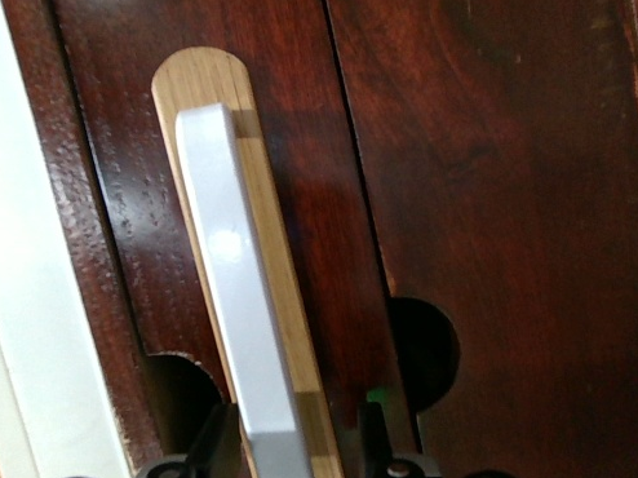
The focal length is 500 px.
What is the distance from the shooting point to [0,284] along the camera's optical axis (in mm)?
158

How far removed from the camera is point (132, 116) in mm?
155

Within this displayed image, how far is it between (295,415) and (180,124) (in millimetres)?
85

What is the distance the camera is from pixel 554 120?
16.2cm

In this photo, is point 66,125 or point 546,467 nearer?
point 66,125

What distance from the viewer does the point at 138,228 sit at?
6.26 inches

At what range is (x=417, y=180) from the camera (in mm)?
162

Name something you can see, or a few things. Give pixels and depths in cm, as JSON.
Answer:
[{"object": "drawer", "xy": [492, 185], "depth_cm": 16.4}, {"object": "white handle", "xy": [240, 314], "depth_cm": 13.2}]

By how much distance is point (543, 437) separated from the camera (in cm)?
17.3

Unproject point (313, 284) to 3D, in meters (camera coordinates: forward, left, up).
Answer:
(0.164, 0.002, -0.015)

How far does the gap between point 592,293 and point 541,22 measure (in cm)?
9.1

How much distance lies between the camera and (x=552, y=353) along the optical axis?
0.559 ft

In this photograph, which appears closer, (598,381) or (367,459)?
(367,459)

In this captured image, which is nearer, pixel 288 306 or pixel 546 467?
pixel 288 306

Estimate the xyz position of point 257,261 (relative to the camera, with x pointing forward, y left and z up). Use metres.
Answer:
(0.132, 0.016, -0.006)

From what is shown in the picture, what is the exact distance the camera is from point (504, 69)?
0.522ft

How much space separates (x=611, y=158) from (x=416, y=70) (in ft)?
0.235

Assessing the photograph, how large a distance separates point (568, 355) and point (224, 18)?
0.159 m
